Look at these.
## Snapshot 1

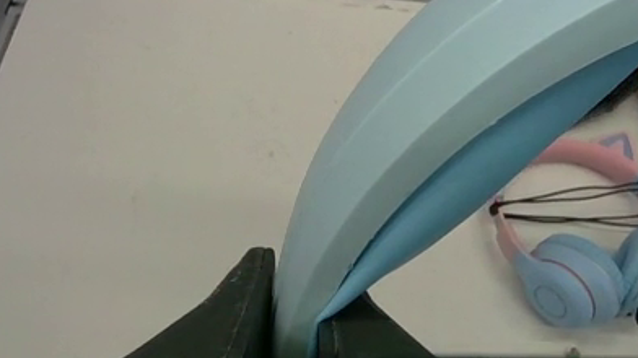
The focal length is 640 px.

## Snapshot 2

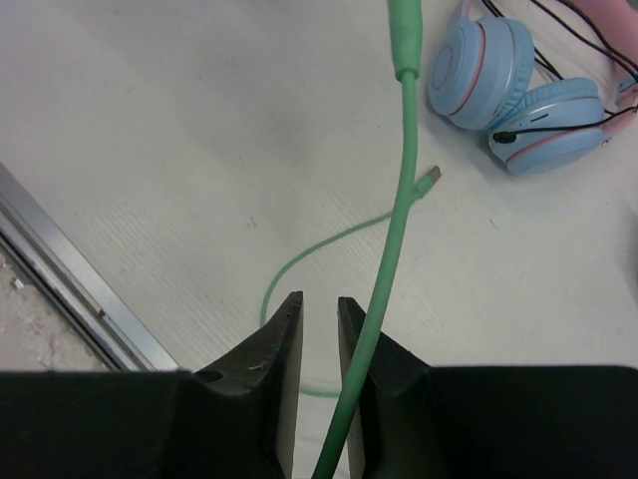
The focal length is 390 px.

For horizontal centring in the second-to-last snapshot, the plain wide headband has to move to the left.
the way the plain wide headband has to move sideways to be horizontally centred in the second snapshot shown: left.
